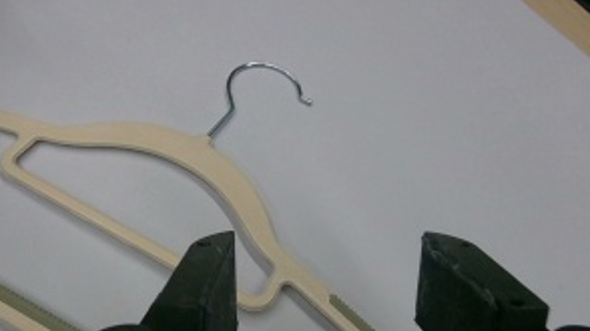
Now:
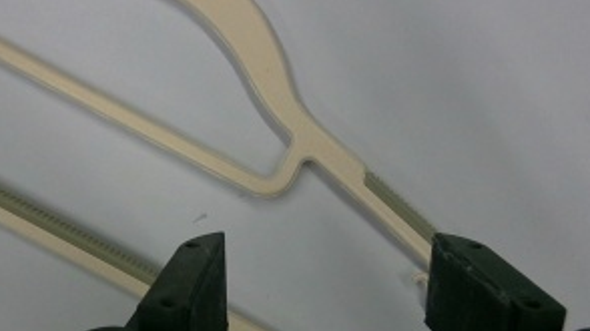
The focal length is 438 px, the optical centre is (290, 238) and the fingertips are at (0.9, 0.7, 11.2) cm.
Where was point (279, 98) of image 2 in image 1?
[265, 239]
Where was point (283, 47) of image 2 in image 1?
[265, 205]
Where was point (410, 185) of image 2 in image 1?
[364, 306]
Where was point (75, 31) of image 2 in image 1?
[112, 185]
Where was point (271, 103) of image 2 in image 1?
[259, 241]
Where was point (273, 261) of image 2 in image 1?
out of view
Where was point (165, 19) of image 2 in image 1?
[182, 183]
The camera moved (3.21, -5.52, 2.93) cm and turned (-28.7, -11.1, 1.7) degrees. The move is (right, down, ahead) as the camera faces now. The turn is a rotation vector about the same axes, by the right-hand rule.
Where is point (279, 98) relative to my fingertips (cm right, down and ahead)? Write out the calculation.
Same point in image 1: (265, 239)
Lens distortion: small
Without the rotation = (265, 239) rotated by (28.7, 11.1, -1.7) degrees = (351, -3)
Parallax in y = -3 − 98 = -101 px
Pixels from centre = -3 − 238 = -241 px
Depth = (focal length × move down − pixels from centre × move ahead) ÷ parallax = (438 × (-5.52) − (-241) × 2.93) ÷ (-101) = (-2417.76 − (-706.13)) ÷ (-101) = -1711.63 ÷ (-101) = 16.9 cm
Right of the camera = (x − centre x) × depth ÷ focal length = (279 − 290) × 16.9 ÷ 438 = -0.4 cm
Down from the camera = (y − centre y) × depth ÷ focal length = (98 − 238) × 16.9 ÷ 438 = -5.4 cm
From the fingertips = (right, down, depth) − fingertips = (-0.4, -5.4, 16.9) − (0.9, 0.7, 11.2) = (-1.3, -6.1, 5.7) cm
Between the fingers? no
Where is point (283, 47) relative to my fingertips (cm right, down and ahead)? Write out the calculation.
Same point in image 1: (265, 205)
Lens distortion: small
Without the rotation = (265, 205) rotated by (28.7, 11.1, -1.7) degrees = (351, -49)
Parallax in y = -49 − 47 = -96 px
Pixels from centre = -49 − 238 = -287 px
Depth = (focal length × move down − pixels from centre × move ahead) ÷ parallax = (438 × (-5.52) − (-287) × 2.93) ÷ (-96) = (-2417.76 − (-840.91)) ÷ (-96) = -1576.85 ÷ (-96) = 16.4 cm
Right of the camera = (x − centre x) × depth ÷ focal length = (283 − 290) × 16.4 ÷ 438 = -0.3 cm
Down from the camera = (y − centre y) × depth ÷ focal length = (47 − 238) × 16.4 ÷ 438 = -7.2 cm
From the fingertips = (right, down, depth) − fingertips = (-0.3, -7.2, 16.4) − (0.9, 0.7, 11.2) = (-1.2, -7.9, 5.2) cm
Between the fingers? no
